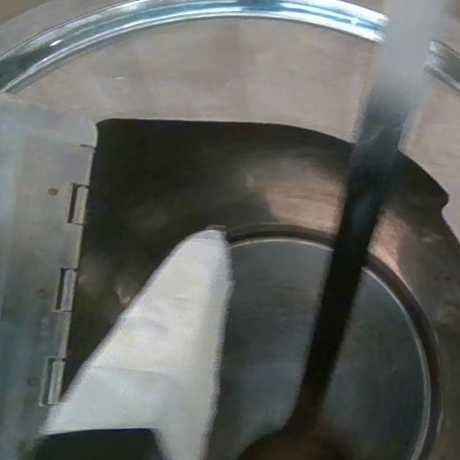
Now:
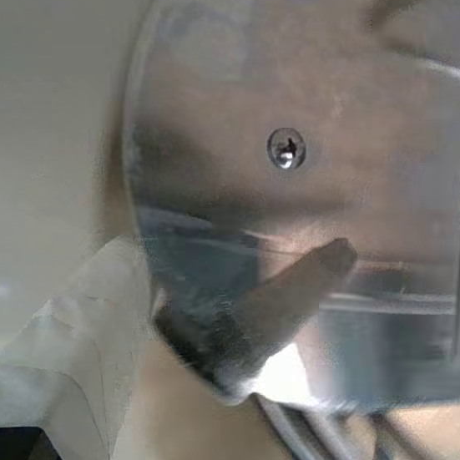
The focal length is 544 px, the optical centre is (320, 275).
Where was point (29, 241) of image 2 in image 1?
out of view
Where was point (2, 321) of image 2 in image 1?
out of view
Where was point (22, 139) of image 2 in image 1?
out of view
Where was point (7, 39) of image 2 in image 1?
out of view
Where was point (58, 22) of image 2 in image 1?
out of view
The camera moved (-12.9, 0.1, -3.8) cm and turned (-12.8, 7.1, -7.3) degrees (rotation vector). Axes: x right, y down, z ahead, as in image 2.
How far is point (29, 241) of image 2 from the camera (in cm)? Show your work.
In image 1: out of view, so can't triangulate
Depth by eye ≈ 16.2 cm
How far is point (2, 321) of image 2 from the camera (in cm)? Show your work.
In image 1: out of view, so can't triangulate
Depth by eye ≈ 16.0 cm
